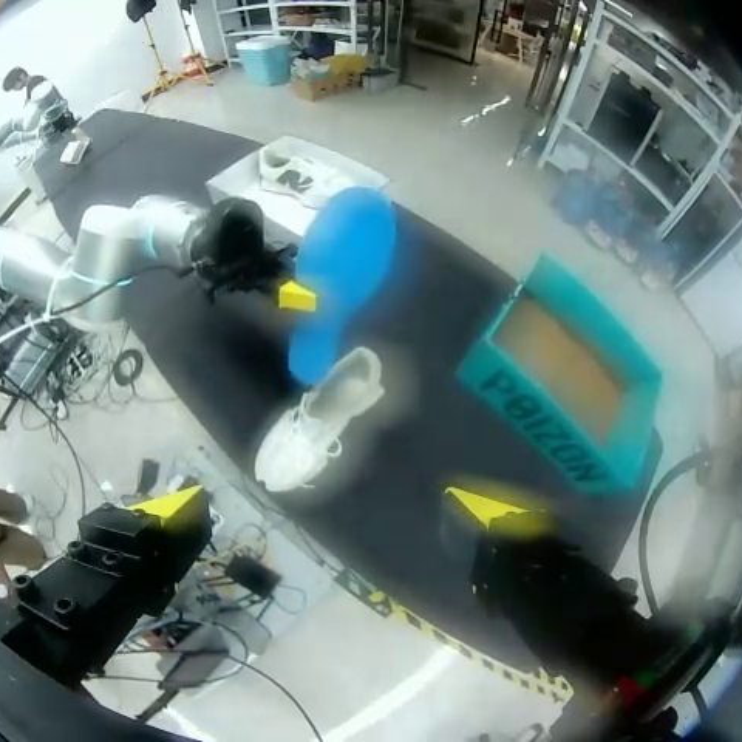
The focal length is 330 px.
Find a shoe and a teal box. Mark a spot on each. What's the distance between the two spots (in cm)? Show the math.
Shoe: pixel (300, 444), depth ≈ 49.0 cm
Teal box: pixel (575, 459), depth ≈ 45.7 cm
Difference in the image plane ≈ 49.7 cm
Depth difference = 49.0 - 45.7 = 3.3 cm
Straight-line distance = √(difference in the image plane² + depth difference²) = √(49.7² + 3.3²) = 49.8 cm
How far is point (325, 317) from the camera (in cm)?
34.6
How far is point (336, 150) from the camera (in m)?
2.014
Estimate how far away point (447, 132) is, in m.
2.085
